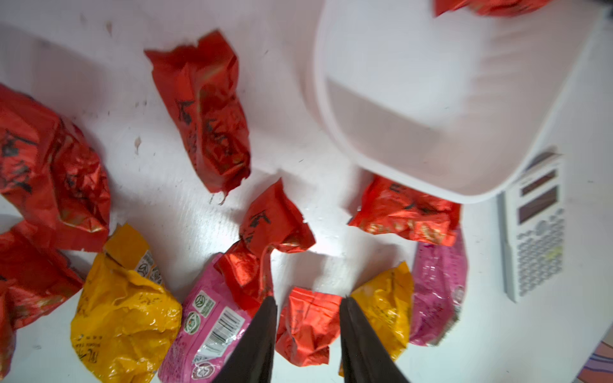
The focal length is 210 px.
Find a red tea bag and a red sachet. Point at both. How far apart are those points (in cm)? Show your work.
Red tea bag: pixel (309, 322), depth ≈ 17.8 cm
Red sachet: pixel (54, 182), depth ≈ 12.1 cm
Difference across the image ≈ 18.0 cm
Depth difference = 17.8 - 12.1 = 5.7 cm
Total distance = √(difference across the image² + depth difference²) = √(18.0² + 5.7²) = 18.9 cm
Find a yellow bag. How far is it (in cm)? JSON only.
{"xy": [126, 322], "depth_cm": 13.6}
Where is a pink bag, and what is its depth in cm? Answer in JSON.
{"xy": [214, 323], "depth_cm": 14.9}
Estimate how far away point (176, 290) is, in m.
0.176
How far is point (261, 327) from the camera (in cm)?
7.5
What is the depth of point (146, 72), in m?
0.133
